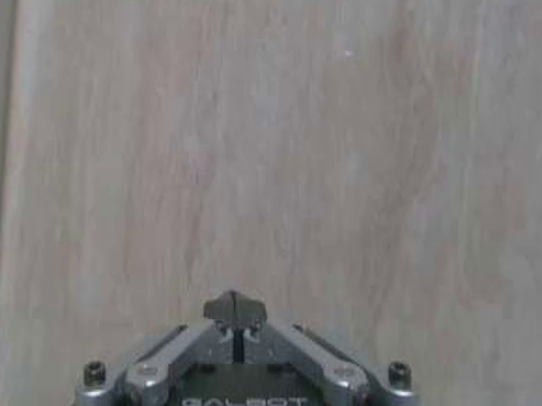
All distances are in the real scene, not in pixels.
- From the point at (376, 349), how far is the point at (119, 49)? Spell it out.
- Thirty-two centimetres
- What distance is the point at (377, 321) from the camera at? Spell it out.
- Forty-four centimetres
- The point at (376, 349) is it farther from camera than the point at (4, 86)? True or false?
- True
